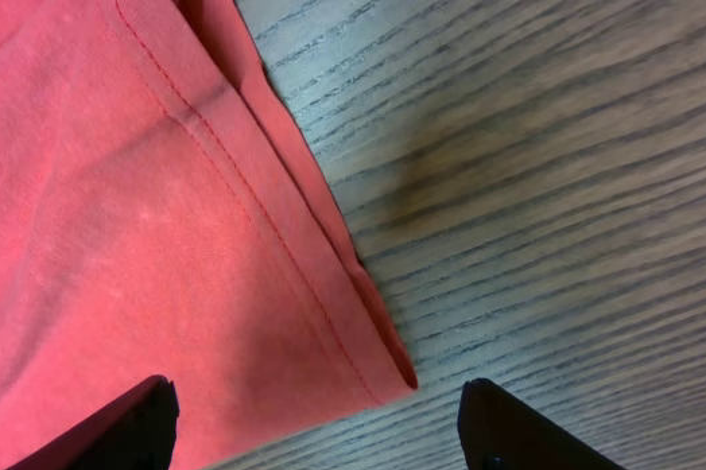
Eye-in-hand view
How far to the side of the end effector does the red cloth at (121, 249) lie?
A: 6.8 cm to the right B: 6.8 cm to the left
B: 6.8 cm to the left
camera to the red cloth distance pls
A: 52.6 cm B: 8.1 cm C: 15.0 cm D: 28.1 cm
C: 15.0 cm
